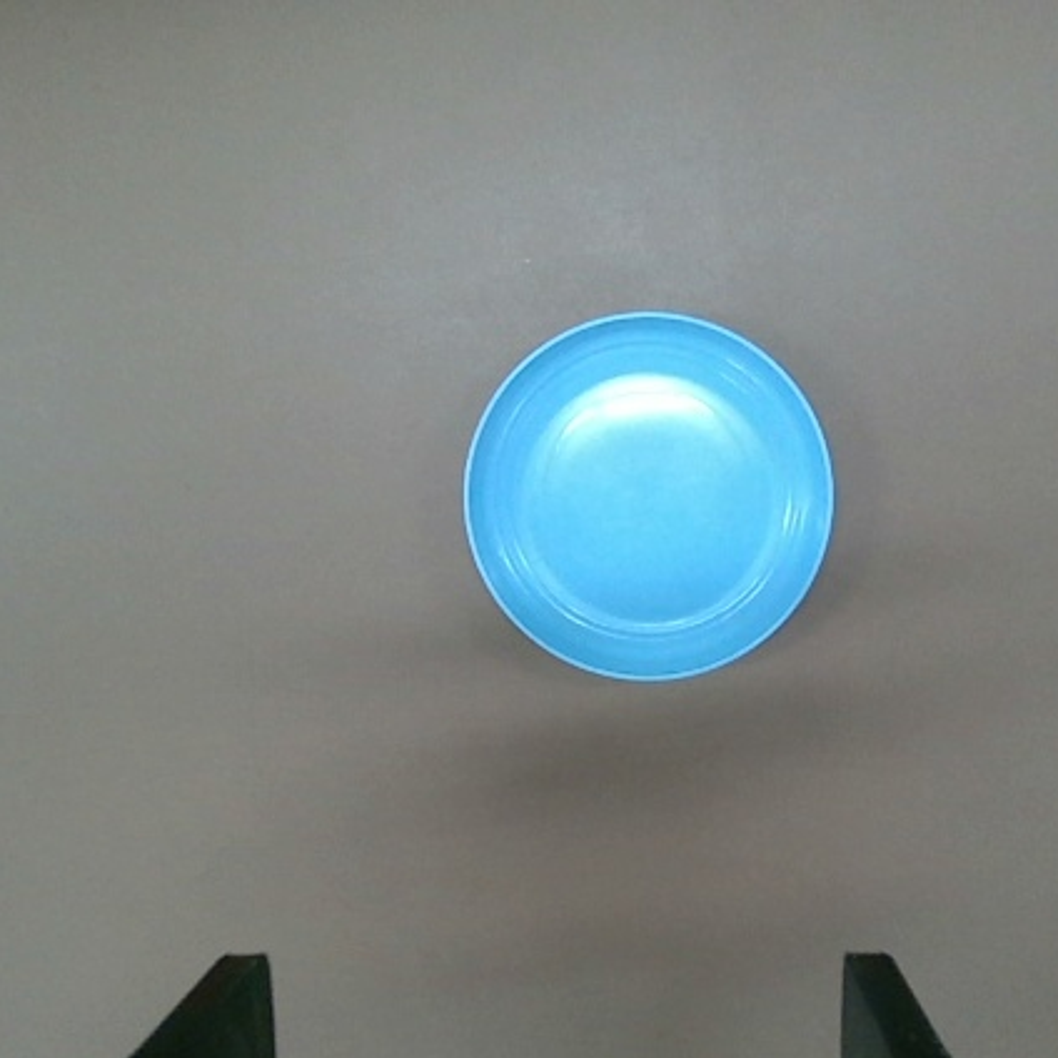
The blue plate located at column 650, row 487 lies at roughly 53.4 centimeters from the camera.
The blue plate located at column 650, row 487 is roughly 19.7 centimeters across.
